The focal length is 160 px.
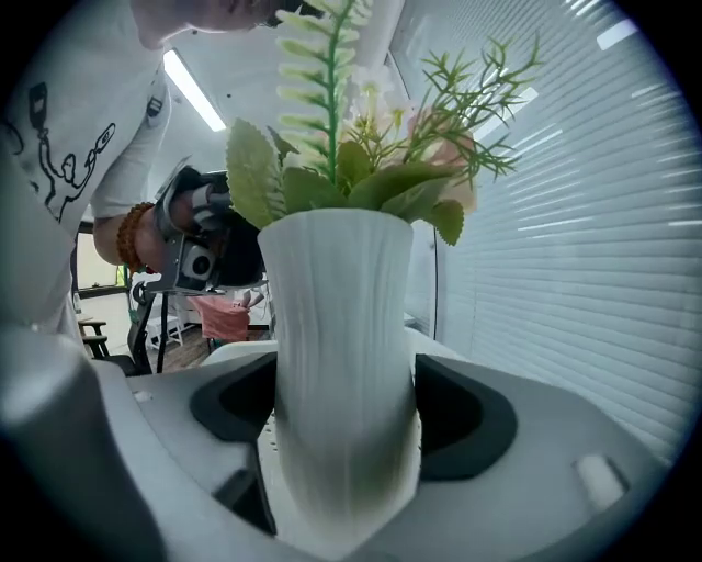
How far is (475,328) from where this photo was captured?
413 millimetres

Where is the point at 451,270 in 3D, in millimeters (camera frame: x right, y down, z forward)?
(346, -23, 516)

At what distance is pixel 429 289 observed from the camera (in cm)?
63.2

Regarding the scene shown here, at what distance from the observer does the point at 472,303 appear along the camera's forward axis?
16.82 inches

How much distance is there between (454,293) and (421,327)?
0.258 m

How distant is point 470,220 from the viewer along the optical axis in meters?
0.414

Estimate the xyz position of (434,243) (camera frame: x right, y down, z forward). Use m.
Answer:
(0.321, -0.129, 0.583)

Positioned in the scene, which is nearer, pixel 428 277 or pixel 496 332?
pixel 496 332

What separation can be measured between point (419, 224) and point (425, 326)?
0.441 m

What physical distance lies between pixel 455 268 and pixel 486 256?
128 millimetres

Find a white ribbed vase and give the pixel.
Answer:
(342, 361)

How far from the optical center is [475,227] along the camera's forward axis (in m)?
0.397

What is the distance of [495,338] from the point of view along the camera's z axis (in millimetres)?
340

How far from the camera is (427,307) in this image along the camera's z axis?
2.139ft

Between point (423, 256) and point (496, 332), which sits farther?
point (423, 256)

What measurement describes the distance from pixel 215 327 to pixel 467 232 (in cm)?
260.5

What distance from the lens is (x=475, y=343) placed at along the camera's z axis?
409 millimetres

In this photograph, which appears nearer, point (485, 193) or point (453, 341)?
point (485, 193)
